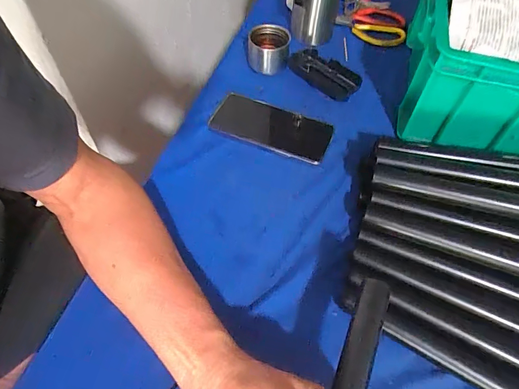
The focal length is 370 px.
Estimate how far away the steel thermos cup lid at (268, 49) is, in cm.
57.3
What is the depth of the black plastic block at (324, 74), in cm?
57.3
